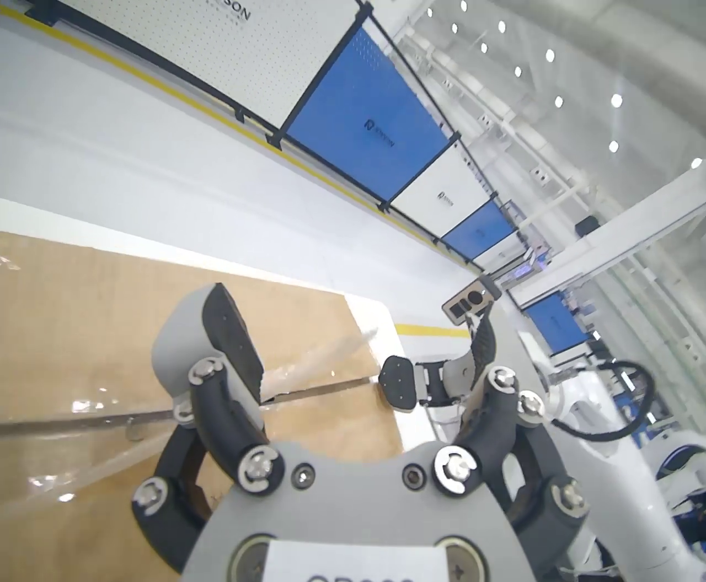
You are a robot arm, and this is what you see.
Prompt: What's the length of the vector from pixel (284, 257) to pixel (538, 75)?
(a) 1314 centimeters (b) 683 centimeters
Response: b

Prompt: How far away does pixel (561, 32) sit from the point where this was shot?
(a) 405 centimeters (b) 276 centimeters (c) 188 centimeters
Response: a

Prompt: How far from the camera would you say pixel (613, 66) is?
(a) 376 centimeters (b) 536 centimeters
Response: a

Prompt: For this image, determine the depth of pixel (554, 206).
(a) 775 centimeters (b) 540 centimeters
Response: b

